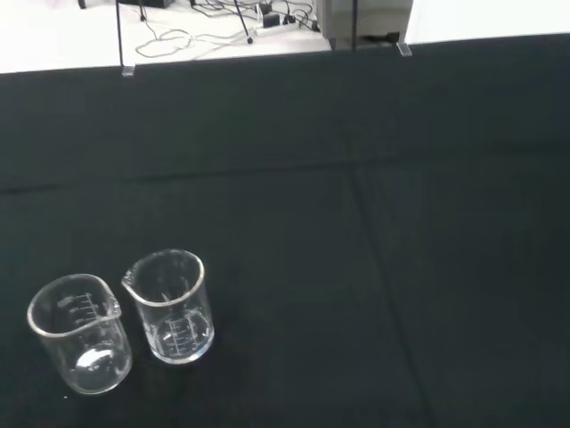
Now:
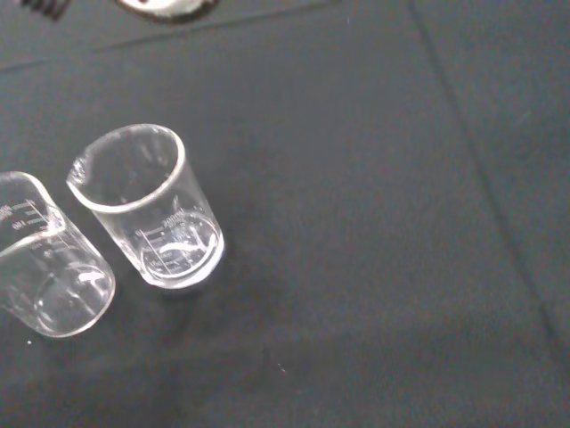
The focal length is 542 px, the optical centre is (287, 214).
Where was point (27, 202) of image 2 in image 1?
[85, 294]
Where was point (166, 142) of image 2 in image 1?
[192, 263]
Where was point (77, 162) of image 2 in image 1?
[128, 270]
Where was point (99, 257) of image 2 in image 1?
[125, 338]
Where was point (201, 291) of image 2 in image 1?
[195, 367]
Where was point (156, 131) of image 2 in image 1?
[186, 255]
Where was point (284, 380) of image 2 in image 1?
out of view
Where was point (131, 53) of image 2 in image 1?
[147, 187]
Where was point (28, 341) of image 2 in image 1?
[65, 397]
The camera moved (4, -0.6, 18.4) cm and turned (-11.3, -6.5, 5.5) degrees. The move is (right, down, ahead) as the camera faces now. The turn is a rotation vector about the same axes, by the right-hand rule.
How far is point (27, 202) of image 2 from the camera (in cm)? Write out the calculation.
In image 1: (85, 294)
Lens distortion: small
Corrected for the turn = (85, 294) rotated by (11.3, 6.5, -5.5) degrees = (158, 201)
Disparity in x = 158 - 27 = 131 px
Pixels from centre = 158 - 287 = -129 px
Depth = (focal length * move right - pixels from centre * move ahead) / disparity = (542 * 4 - (-129) * 18.4) / 131 = (2168 - (-2373.6)) / 131 = 4541.6 / 131 = 34.7 cm
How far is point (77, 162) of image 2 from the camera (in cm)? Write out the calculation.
In image 1: (128, 270)
Lens distortion: small
Corrected for the turn = (128, 270) rotated by (11.3, 6.5, -5.5) degrees = (194, 174)
Disparity in x = 194 - 77 = 117 px
Pixels from centre = 194 - 287 = -93 px
Depth = (focal length * move right - pixels from centre * move ahead) / disparity = (542 * 4 - (-93) * 18.4) / 117 = (2168 - (-1711.2)) / 117 = 3879.2 / 117 = 33.2 cm
